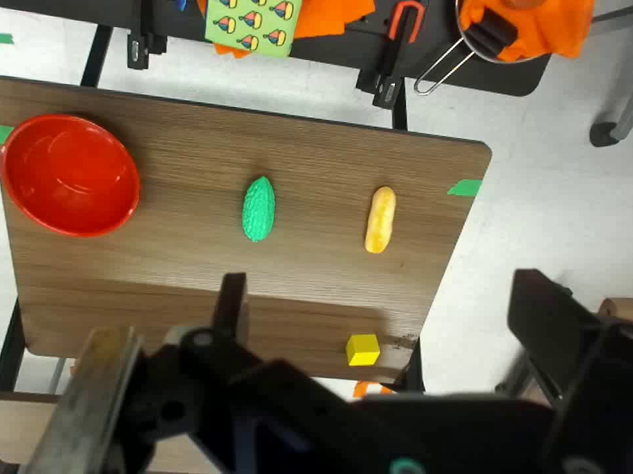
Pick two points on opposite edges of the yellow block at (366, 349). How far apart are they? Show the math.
True span ≈ 5.5 cm
Edges: (346, 350), (379, 349)
Span in pixels = √((379 − 346)² + (350 − 349)²) = 33 px
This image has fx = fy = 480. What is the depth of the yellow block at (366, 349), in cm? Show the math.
Distance from the camera = focal length × true span ÷ span in pixels = 480 × 5.5 ÷ 33 = 80.0 cm
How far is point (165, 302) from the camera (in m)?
0.750
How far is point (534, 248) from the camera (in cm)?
159.5
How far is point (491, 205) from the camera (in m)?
1.498
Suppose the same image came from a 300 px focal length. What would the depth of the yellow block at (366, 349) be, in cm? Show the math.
Distance from the camera = focal length × true span ÷ span in pixels = 300 × 5.5 ÷ 33 = 50.0 cm
